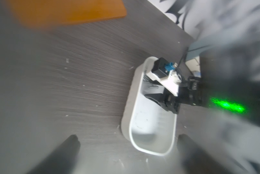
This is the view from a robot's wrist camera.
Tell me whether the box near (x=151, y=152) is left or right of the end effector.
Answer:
right
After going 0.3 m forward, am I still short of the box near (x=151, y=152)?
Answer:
no
